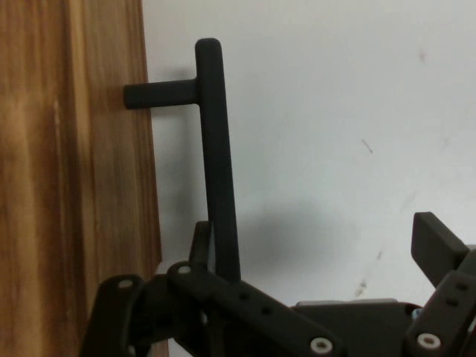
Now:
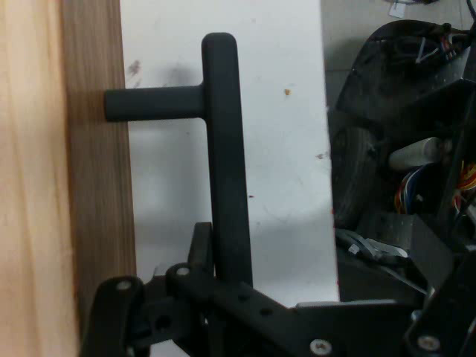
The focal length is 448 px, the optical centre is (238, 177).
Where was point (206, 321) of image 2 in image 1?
moved
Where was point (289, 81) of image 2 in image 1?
out of view
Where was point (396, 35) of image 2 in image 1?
out of view
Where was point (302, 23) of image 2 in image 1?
out of view
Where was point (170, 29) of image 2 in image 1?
out of view
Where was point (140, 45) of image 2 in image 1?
out of view
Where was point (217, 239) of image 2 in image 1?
moved
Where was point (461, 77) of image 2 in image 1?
out of view
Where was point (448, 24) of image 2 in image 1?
out of view
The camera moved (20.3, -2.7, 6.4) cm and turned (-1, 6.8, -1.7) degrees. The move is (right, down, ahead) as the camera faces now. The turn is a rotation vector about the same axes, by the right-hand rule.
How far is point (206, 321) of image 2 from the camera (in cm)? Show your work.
Same point in image 1: it moved, so can't triangulate
Depth ≈ 12.5 cm
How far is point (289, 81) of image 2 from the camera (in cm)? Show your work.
Same point in image 1: out of view, so can't triangulate
Depth ≈ 24.8 cm
